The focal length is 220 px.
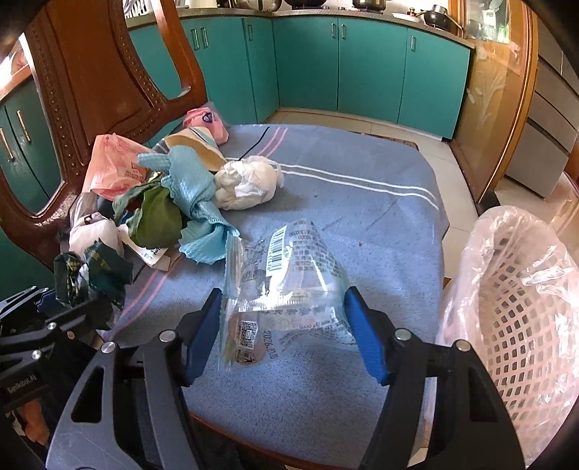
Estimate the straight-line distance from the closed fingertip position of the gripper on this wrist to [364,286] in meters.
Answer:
0.07

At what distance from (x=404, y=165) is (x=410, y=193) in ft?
0.19

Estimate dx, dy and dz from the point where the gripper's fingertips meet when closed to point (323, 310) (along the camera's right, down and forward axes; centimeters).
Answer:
(1.5, -0.3, -3.6)

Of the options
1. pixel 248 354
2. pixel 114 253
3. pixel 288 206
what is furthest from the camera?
pixel 288 206

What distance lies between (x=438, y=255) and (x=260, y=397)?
0.599 feet

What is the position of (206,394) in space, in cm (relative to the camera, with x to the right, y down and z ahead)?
(-5.4, 10.8, 11.4)

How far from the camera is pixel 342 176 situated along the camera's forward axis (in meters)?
0.25

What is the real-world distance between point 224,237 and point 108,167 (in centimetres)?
16.9

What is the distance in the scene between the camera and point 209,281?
179mm

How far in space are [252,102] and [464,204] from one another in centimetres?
127.9

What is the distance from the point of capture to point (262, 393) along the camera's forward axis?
0.383 feet

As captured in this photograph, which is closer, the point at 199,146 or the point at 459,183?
the point at 199,146

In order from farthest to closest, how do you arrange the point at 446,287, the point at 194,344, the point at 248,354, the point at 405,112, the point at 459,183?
the point at 405,112 → the point at 459,183 → the point at 446,287 → the point at 248,354 → the point at 194,344

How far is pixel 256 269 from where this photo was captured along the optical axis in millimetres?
106

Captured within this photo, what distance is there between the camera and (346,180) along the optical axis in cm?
24.6

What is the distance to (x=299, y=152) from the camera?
0.29 metres

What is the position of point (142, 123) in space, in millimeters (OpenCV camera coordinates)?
(-220, -169, 256)

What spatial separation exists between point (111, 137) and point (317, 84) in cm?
145.3

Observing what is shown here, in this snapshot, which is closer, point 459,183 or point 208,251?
point 208,251

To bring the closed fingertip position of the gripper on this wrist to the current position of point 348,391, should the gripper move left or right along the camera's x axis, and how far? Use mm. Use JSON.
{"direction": "right", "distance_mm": 38}

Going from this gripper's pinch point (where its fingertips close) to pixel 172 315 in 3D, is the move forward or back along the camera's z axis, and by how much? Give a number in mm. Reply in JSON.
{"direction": "forward", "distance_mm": 29}

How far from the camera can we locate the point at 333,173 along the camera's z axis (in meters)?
0.25

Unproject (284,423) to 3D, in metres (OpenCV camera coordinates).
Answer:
(-0.002, 0.118, 0.101)

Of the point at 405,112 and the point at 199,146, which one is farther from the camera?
the point at 405,112

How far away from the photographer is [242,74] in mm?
931

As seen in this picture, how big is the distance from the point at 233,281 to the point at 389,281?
0.396 ft

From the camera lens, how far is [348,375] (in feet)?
0.40
